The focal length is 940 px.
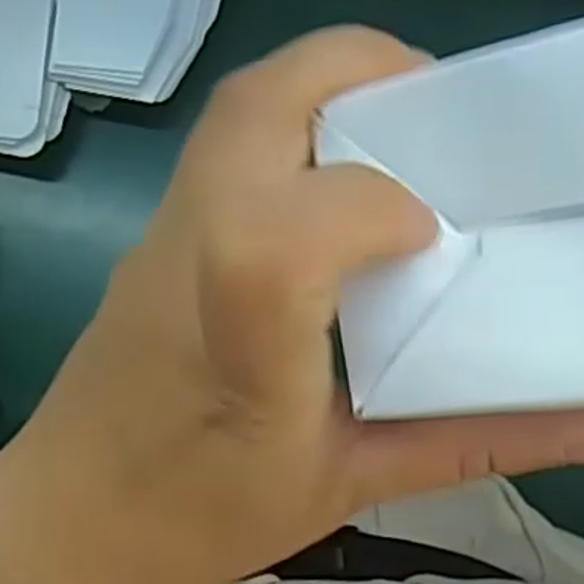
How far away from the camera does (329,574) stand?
0.980 ft

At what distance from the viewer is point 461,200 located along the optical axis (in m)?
0.161

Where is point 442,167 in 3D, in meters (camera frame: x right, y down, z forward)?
(0.025, -0.021, 0.162)

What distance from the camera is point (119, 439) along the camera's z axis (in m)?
0.178

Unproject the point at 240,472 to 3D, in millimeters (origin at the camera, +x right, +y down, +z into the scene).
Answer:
(-10, 33, 168)

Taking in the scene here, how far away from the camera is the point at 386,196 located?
149mm

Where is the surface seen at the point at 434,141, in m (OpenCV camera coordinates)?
(0.024, -0.025, 0.162)

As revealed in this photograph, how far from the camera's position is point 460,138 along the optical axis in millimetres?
160

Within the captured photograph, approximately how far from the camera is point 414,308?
0.162 meters

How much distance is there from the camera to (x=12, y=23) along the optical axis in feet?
1.393

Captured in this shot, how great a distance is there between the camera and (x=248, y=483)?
0.562 feet

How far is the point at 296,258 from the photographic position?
0.443 ft
